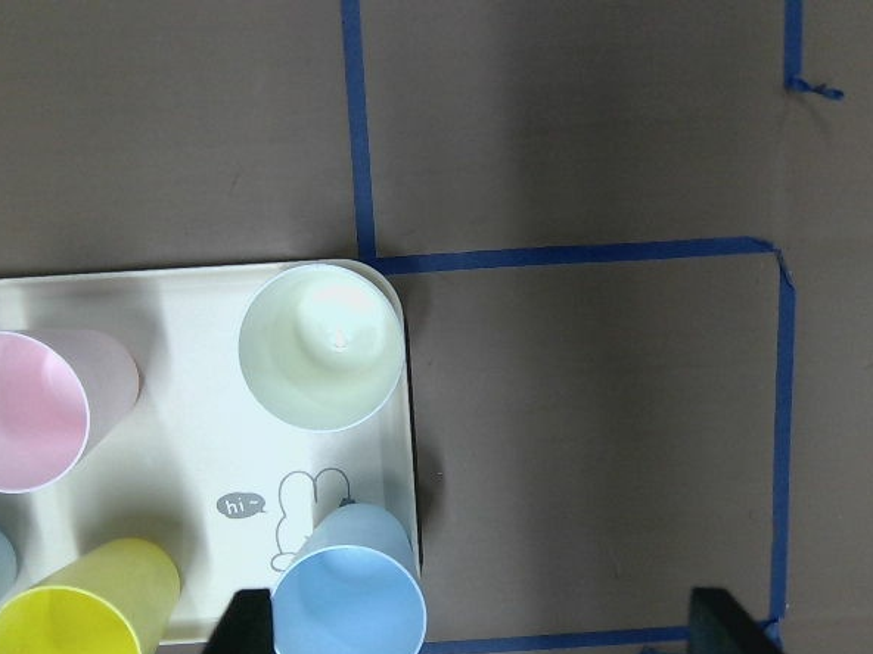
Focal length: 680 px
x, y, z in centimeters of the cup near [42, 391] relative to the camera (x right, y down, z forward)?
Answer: (-21.4, 1.9, 37.2)
